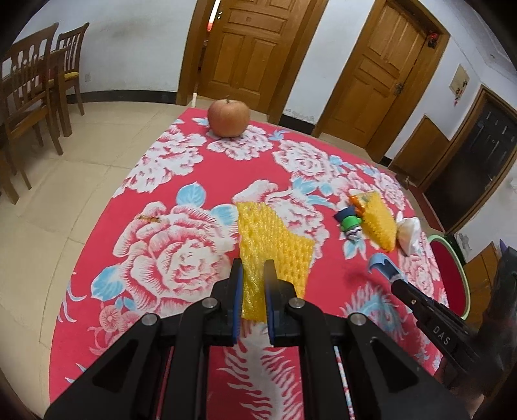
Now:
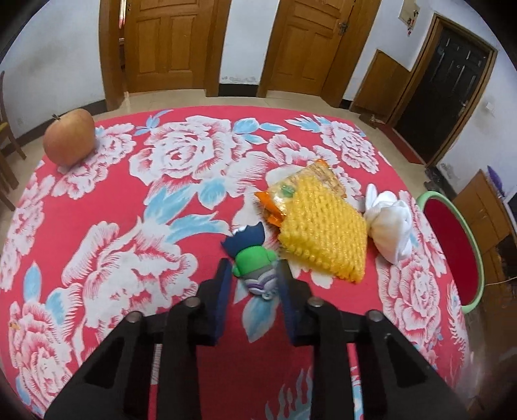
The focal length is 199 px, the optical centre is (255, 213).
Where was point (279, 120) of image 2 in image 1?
[352, 163]
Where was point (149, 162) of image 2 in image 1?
[287, 160]
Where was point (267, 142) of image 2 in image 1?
[347, 174]
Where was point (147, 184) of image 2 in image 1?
[289, 171]
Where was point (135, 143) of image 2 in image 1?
[272, 144]
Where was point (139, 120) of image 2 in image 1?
[268, 129]
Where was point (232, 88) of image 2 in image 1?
[292, 121]
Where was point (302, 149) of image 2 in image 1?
[365, 184]
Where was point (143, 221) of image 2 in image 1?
[292, 189]
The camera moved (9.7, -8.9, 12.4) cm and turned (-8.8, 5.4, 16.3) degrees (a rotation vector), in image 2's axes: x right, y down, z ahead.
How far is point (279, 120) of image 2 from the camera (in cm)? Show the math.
Match in image 1: (352, 163)
Lens distortion: too large to triangulate
Depth ~ 26.5 cm
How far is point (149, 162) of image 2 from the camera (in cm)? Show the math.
Match in image 1: (287, 160)
Lens distortion: too large to triangulate
Depth ~ 17.6 cm
